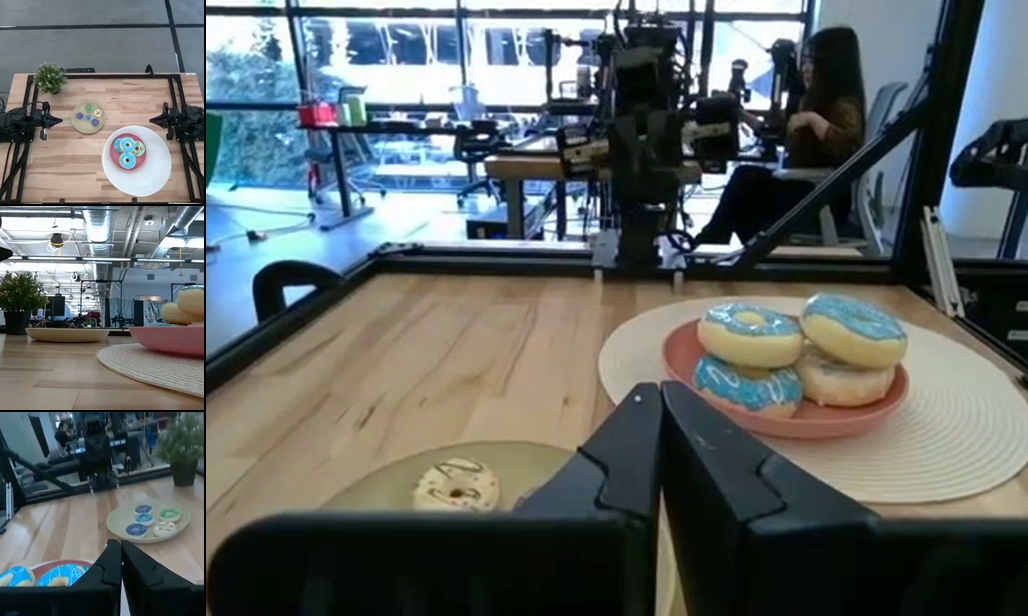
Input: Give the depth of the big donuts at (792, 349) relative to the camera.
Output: 0.42 m.
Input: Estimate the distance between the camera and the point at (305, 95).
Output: 4.04 m.
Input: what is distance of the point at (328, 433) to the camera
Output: 0.41 m.
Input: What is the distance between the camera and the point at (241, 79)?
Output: 4.07 m.
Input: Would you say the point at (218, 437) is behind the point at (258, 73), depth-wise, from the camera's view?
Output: No.
